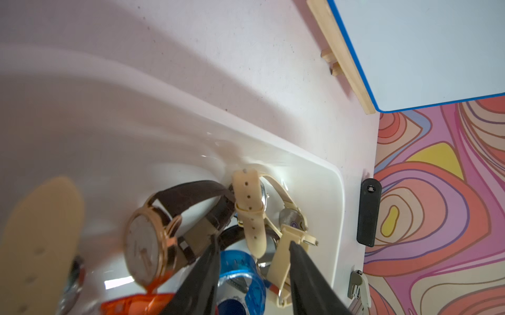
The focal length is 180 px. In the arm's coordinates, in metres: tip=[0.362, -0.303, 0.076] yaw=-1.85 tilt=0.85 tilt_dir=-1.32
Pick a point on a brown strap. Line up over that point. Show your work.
Brown strap: pixel (190, 194)
Going straight down, the gripper lands at: (203, 221)
Gap right in the image ~ -0.018 m
Gap up in the image ~ 0.028 m
Image right, in the arm's axes = (cos(yaw), sin(yaw)) = (cos(-1.85), sin(-1.85)) = (-0.276, -0.961)
Image up, in the arm's axes = (-sin(yaw), cos(yaw)) = (0.961, -0.276)
Move = gap right * image right + gap up * image up = -0.018 * (-0.276, -0.961) + 0.028 * (0.961, -0.276) = (0.032, 0.010) m
Target = tip + move = (0.362, -0.303) + (0.032, 0.010) = (0.394, -0.293) m
Length of the move = sqrt(0.032**2 + 0.010**2) = 0.034 m
Lined up already (within 0.02 m)? 0.034 >= 0.02, so no
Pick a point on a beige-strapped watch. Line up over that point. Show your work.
Beige-strapped watch: pixel (248, 207)
Going straight down, the gripper lands at: (203, 221)
Gap right in the image ~ 0.004 m
Gap up in the image ~ 0.021 m
Image right, in the arm's axes = (cos(yaw), sin(yaw)) = (cos(-1.85), sin(-1.85)) = (-0.276, -0.961)
Image up, in the arm's axes = (-sin(yaw), cos(yaw)) = (0.961, -0.276)
Move = gap right * image right + gap up * image up = 0.004 * (-0.276, -0.961) + 0.021 * (0.961, -0.276) = (0.019, -0.010) m
Target = tip + move = (0.362, -0.303) + (0.019, -0.010) = (0.381, -0.313) m
Length of the move = sqrt(0.019**2 + (-0.010)**2) = 0.021 m
Lined up already (within 0.02 m)? 0.021 >= 0.02, so no
